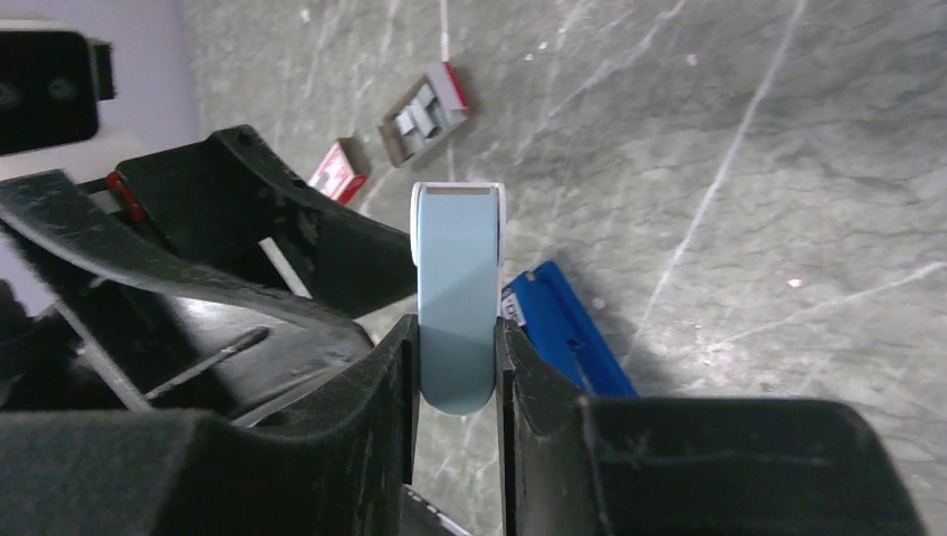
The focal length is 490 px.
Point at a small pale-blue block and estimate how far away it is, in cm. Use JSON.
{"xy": [456, 290], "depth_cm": 13.4}
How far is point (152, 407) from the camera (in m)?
0.151
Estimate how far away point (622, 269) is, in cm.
26.1
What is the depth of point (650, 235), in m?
0.247
